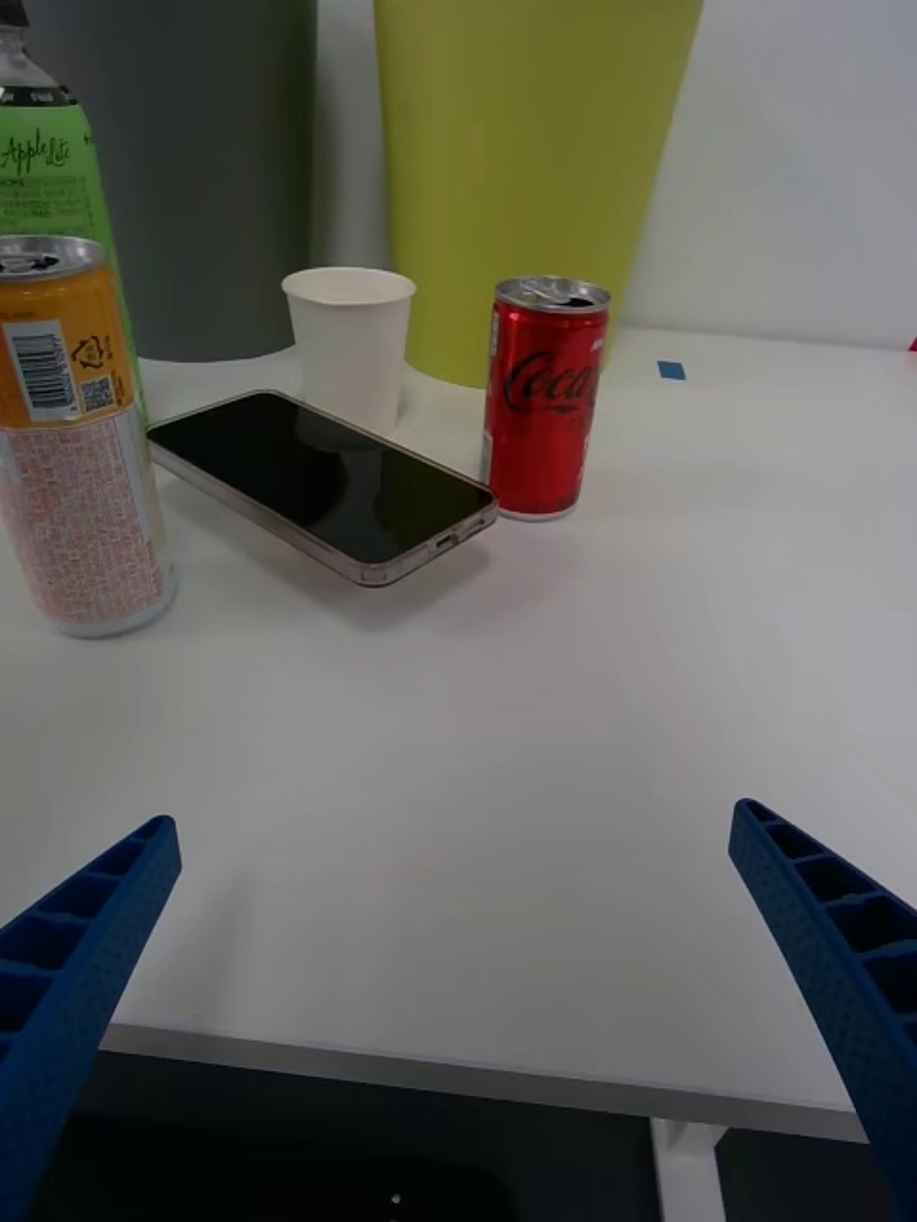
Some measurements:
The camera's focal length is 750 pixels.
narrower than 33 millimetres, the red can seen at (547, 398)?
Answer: Nope
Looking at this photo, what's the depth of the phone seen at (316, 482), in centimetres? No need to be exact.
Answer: 32
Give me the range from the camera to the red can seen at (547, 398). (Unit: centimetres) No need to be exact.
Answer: 33
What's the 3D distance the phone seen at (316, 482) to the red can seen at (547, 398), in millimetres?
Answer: 109
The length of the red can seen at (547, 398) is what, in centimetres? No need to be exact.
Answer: 11
